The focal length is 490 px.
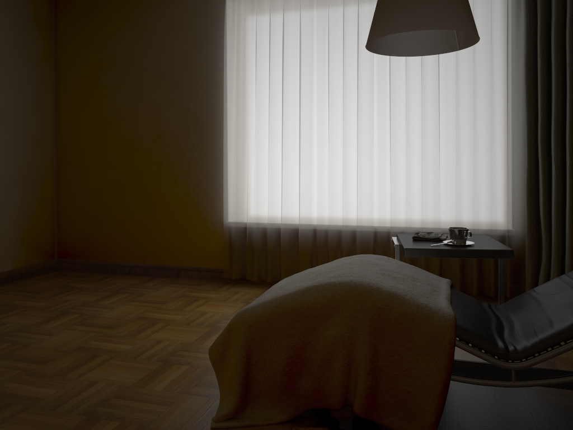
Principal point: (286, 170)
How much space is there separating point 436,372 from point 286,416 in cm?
56

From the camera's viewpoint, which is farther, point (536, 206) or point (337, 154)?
point (337, 154)

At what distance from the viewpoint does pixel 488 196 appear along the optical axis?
10.8 feet

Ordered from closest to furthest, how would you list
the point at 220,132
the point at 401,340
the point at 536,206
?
the point at 401,340 < the point at 536,206 < the point at 220,132

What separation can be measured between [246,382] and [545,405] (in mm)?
1139

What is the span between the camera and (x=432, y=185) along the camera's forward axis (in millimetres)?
3391

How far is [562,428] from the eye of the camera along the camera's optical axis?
5.63 feet

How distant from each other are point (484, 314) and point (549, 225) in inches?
55.5

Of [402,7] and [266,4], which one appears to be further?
[266,4]

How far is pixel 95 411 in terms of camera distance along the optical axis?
186cm

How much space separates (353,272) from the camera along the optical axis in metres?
1.86

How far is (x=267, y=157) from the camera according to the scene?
3.77 metres

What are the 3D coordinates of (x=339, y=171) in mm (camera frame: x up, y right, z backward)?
(-8, 385, -3600)

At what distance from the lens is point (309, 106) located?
363 centimetres

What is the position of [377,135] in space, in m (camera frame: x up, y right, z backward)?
(0.25, 0.65, -3.51)

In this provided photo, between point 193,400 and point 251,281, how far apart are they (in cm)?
200

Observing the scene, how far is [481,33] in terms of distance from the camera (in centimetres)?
331

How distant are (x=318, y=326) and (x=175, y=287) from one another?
2.26m

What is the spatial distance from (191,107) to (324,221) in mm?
1434

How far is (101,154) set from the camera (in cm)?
429

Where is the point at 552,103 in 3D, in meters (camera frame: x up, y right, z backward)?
(0.40, 1.59, -2.95)

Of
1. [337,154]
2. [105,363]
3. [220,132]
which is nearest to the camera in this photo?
[105,363]

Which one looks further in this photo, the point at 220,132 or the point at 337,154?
the point at 220,132
